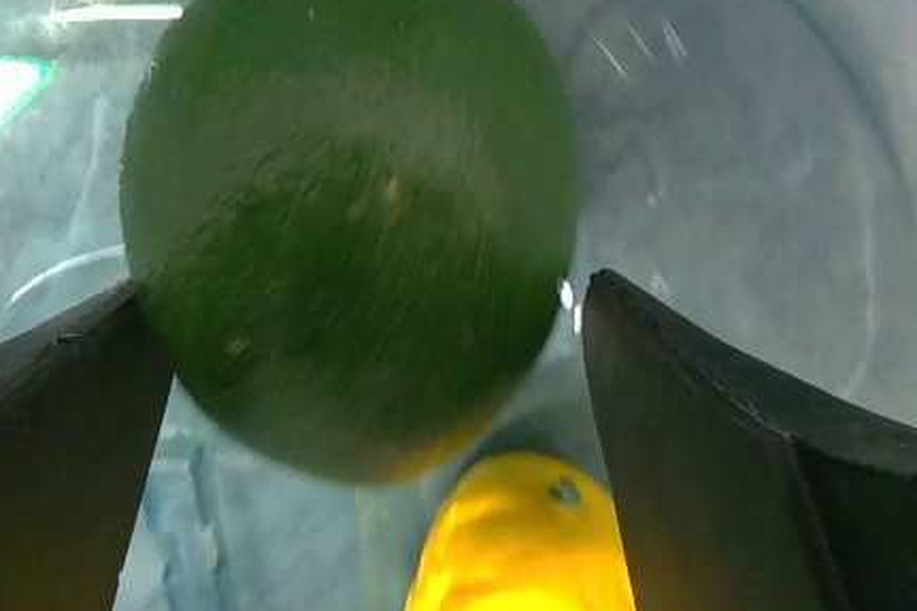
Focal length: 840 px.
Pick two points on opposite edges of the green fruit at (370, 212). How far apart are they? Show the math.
Physical size ≈ 7.0 cm
Endpoints: (141, 86), (555, 314)
Size in pixels = sqrt((555 - 141)^2 + (314 - 86)^2) = 473 px
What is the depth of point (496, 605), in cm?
15.5
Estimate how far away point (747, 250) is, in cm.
17.1
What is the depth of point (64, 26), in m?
0.152
